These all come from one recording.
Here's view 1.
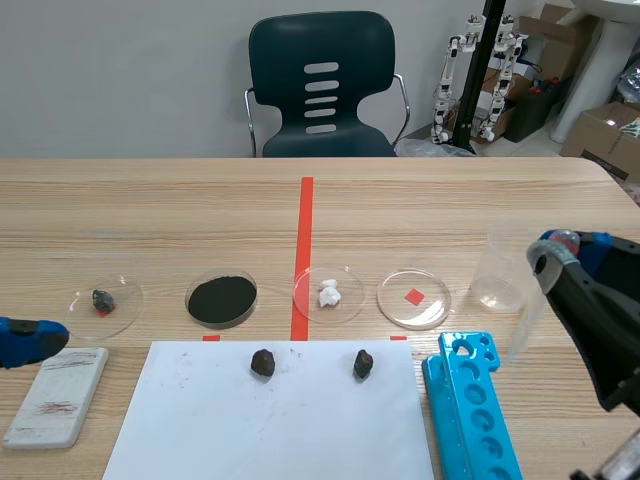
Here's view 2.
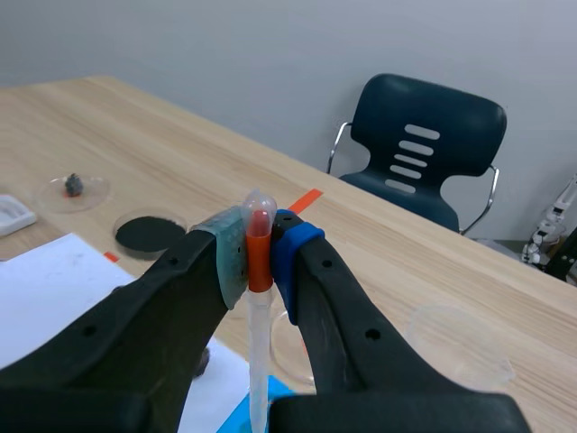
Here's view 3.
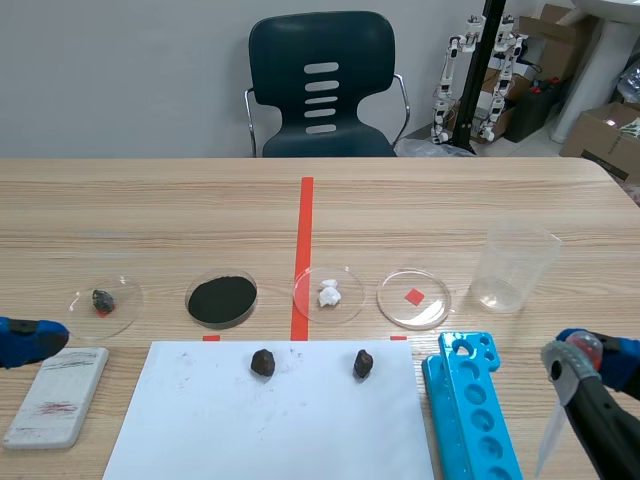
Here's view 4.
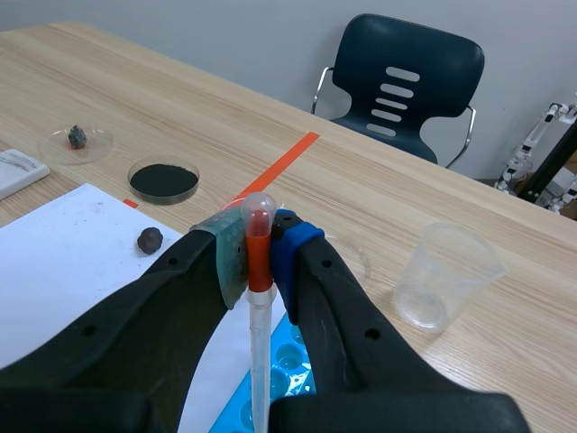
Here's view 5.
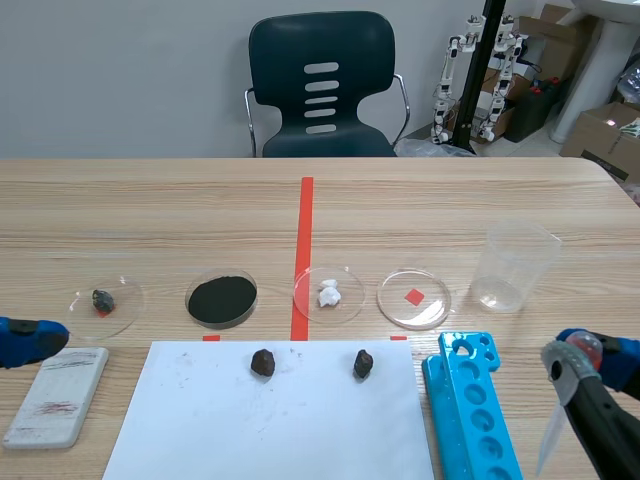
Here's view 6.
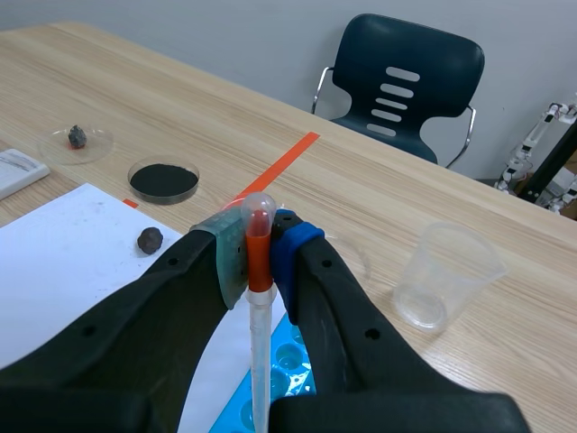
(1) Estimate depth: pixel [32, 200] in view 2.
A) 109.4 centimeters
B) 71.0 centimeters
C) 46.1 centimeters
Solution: C)
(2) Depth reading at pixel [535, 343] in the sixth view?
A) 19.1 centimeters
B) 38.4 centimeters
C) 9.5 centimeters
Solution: B)
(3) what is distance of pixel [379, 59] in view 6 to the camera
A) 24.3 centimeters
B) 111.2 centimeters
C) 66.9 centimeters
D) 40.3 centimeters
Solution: B)
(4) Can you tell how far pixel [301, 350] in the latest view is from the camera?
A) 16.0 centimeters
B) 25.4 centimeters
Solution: B)
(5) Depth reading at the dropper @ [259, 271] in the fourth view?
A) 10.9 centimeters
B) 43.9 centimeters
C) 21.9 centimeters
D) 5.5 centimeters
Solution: A)
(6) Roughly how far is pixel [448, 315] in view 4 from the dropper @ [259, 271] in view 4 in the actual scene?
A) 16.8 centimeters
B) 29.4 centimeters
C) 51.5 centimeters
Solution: B)
